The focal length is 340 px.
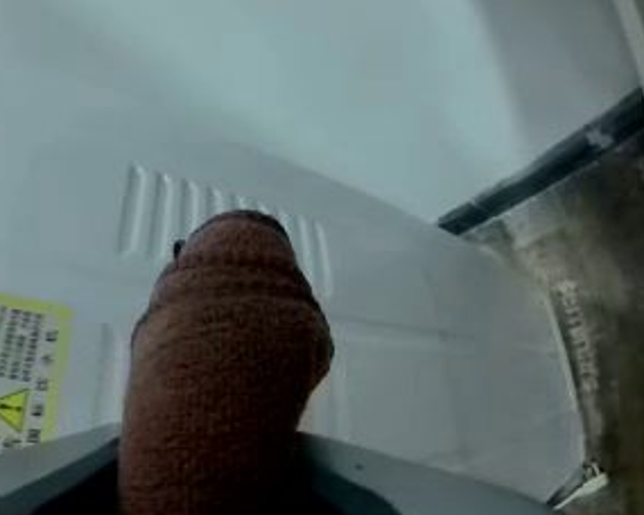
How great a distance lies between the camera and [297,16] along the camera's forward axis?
0.290 m

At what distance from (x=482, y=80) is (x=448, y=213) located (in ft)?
0.941

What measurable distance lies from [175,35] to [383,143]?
0.956ft

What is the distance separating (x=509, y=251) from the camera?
648mm

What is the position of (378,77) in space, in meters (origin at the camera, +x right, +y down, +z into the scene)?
(0.071, -0.193, 0.368)

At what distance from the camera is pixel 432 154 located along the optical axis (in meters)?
0.493

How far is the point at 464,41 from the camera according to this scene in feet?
1.110

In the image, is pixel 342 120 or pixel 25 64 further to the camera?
pixel 342 120

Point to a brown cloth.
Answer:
(227, 328)

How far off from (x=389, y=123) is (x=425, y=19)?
13.8 cm

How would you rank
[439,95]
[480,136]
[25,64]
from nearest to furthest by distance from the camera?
[25,64], [439,95], [480,136]

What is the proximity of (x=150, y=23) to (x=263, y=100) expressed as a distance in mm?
151

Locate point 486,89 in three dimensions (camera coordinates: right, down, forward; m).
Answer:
(0.206, -0.192, 0.397)

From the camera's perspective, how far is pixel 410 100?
40.3cm

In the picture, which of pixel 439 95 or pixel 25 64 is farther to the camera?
pixel 439 95

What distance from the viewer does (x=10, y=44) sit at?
0.218 meters

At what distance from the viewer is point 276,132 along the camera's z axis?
0.419m

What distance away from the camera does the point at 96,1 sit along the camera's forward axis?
0.220m
